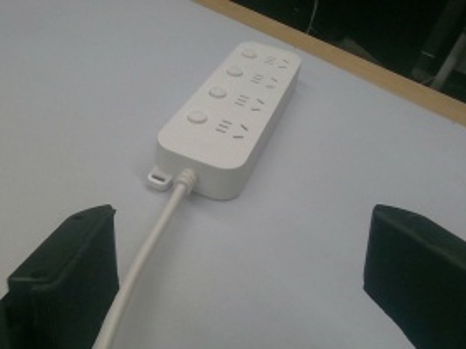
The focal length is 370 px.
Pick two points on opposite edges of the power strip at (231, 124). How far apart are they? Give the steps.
Physical size: about 7.1 cm
Endpoints: (187, 101), (264, 142)
Apparent size = sqrt((264 - 187)^2 + (142 - 101)^2) = 87 px
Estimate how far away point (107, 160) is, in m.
0.29
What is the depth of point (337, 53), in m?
0.51
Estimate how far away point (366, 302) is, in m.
0.22
